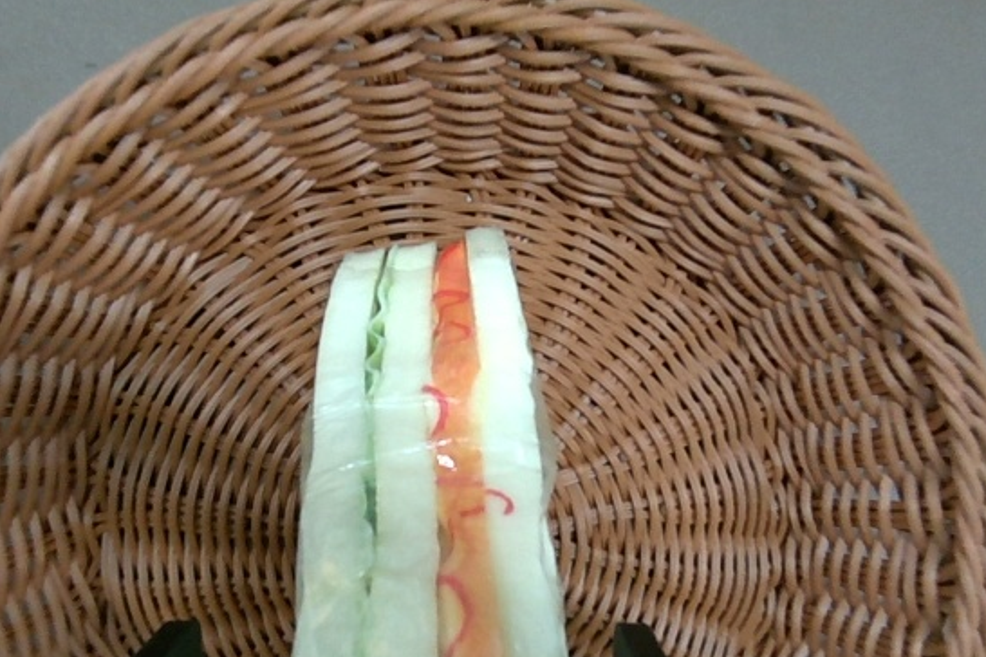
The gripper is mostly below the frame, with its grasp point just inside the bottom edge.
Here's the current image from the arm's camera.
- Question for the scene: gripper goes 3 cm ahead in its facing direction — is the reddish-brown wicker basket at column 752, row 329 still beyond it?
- yep
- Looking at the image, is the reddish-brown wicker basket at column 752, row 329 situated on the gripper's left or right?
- right
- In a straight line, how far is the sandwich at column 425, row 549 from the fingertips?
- 4.5 cm
